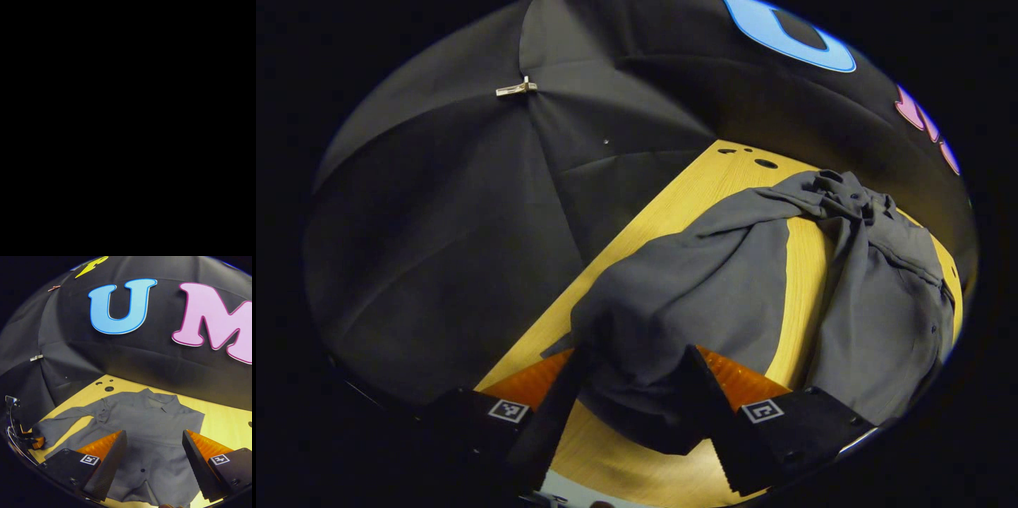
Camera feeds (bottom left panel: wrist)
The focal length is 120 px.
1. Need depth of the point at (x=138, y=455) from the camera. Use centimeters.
Around 28 cm.
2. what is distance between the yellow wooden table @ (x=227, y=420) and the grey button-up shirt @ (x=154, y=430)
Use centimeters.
roughly 40 cm
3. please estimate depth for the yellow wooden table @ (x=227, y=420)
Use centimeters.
It's roughly 36 cm from the lens.
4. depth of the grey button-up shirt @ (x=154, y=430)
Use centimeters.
38 cm.
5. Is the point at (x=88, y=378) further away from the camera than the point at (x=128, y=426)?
yes
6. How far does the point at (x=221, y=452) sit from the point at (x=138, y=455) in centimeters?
About 30 cm, straight-line.
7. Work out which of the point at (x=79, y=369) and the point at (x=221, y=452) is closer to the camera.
the point at (x=221, y=452)
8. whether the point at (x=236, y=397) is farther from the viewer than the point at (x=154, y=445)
yes
